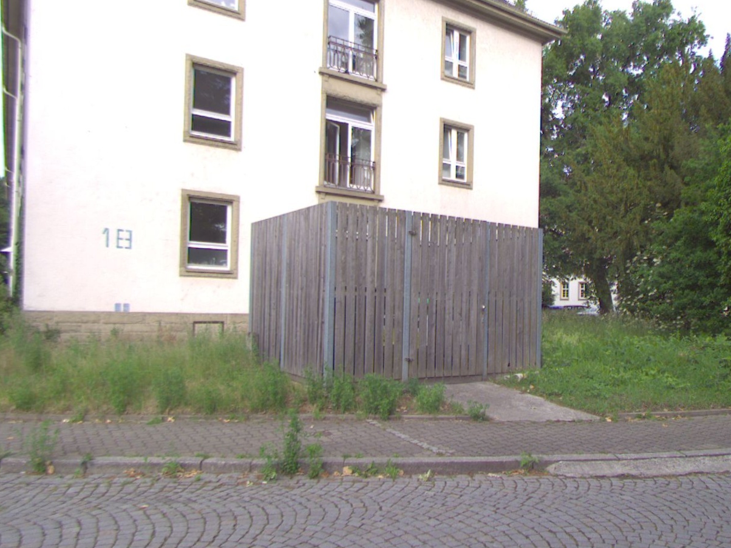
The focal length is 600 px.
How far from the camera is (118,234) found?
16039 mm

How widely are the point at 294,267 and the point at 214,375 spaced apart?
6.33 feet

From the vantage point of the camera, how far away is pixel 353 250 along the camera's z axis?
27.8ft

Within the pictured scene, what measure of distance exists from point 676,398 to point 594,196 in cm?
1638

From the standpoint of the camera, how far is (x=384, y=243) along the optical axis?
8.75 meters

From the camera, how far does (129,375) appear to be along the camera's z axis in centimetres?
789

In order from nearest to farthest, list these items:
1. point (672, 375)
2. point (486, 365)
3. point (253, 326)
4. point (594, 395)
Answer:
point (594, 395) → point (672, 375) → point (486, 365) → point (253, 326)

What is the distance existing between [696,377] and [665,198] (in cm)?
1643

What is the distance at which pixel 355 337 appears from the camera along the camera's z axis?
8.55 m

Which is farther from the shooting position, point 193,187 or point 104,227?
point 193,187

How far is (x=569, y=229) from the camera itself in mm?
25854

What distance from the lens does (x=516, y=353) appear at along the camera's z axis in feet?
32.7

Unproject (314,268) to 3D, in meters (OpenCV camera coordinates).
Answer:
(-0.72, -0.07, 8.76)

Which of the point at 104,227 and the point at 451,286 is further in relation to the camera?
the point at 104,227

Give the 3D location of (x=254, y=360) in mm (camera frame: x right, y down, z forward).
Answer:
(-1771, 1344, 9952)

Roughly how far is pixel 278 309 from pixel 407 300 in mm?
2241

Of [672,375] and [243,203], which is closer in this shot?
[672,375]

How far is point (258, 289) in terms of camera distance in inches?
425

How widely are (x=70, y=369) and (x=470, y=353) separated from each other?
556 centimetres

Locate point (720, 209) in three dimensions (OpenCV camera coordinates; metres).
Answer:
(8.62, -1.53, 13.82)

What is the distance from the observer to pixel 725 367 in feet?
27.7

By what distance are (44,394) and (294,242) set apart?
3.76m

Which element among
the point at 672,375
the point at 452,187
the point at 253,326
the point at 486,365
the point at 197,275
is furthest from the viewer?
the point at 452,187
